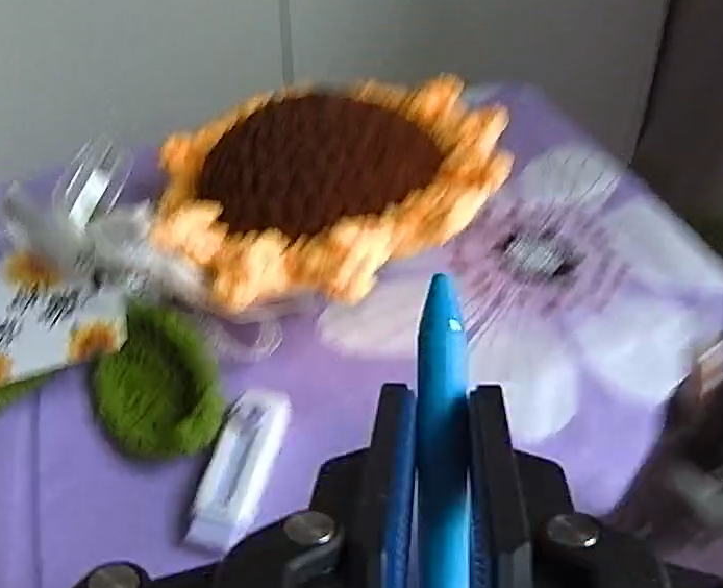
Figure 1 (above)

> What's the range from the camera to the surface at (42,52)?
0.569 m.
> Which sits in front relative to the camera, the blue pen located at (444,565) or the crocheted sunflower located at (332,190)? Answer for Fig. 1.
The blue pen.
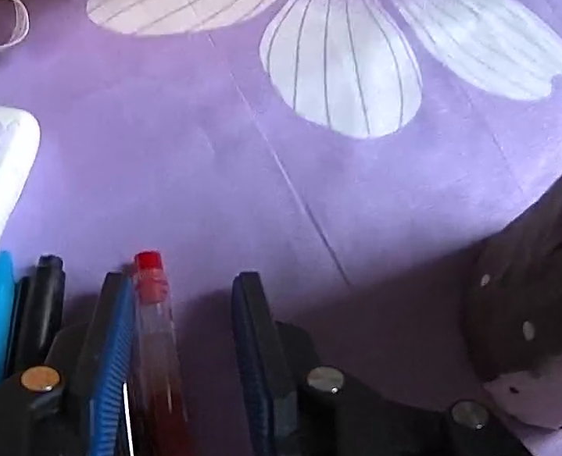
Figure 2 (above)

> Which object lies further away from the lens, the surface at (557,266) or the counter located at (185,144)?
The counter located at (185,144).
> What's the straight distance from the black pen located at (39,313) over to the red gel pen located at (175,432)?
0.047 m.
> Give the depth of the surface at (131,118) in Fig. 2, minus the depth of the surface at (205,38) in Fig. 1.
-0.474 m.
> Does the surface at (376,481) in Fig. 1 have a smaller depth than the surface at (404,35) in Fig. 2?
Yes.
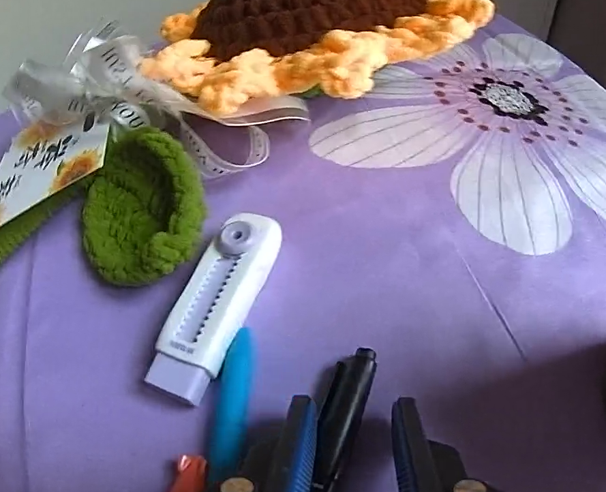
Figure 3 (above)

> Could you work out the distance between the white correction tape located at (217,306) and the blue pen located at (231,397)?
0.032 m.
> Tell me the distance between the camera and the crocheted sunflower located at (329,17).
0.180 m.
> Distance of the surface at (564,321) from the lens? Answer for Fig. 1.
0.336 m.
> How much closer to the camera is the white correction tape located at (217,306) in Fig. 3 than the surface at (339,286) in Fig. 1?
0.145 m.
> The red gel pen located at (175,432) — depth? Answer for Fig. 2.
0.109 m.
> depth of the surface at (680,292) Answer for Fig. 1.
0.346 m.
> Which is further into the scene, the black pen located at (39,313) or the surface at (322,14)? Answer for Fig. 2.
The surface at (322,14).
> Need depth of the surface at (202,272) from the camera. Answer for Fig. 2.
0.133 m.
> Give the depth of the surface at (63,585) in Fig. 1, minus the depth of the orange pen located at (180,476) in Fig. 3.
0.120 m.
